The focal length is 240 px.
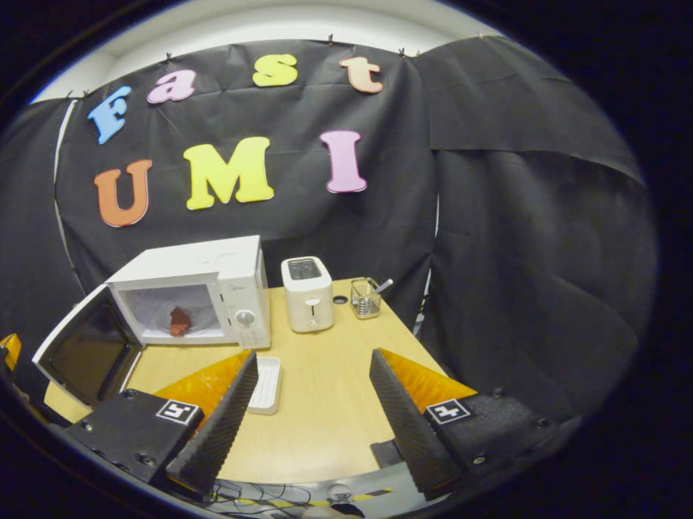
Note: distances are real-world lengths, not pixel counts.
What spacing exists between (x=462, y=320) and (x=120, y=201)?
170.3cm

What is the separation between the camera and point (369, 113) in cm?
82.1

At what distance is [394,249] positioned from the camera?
1069 millimetres

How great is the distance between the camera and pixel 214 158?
729mm

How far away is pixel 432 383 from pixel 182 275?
1.715 ft

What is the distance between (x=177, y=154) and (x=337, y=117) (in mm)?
699

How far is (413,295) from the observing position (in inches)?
48.52

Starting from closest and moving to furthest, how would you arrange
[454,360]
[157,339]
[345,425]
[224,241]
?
1. [345,425]
2. [157,339]
3. [224,241]
4. [454,360]

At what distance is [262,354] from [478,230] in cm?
91.5

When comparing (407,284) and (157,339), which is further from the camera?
(407,284)

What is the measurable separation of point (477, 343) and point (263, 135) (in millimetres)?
1380

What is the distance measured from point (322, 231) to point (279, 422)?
81.1 centimetres

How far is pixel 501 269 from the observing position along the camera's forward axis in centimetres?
72.9

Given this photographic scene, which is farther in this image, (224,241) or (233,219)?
(233,219)

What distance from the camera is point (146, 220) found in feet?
2.24

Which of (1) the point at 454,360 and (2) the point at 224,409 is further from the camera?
(1) the point at 454,360

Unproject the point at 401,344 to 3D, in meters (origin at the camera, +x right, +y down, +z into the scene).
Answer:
(0.161, 0.264, 0.590)

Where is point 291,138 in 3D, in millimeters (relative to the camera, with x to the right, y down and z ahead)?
(-201, -572, 807)

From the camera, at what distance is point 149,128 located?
52.4 centimetres

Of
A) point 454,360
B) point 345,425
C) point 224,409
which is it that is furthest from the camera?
point 454,360

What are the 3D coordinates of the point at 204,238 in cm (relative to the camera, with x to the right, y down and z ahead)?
(-58.1, -10.2, 81.2)

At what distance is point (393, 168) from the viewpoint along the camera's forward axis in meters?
0.94

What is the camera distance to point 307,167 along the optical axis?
2.813ft
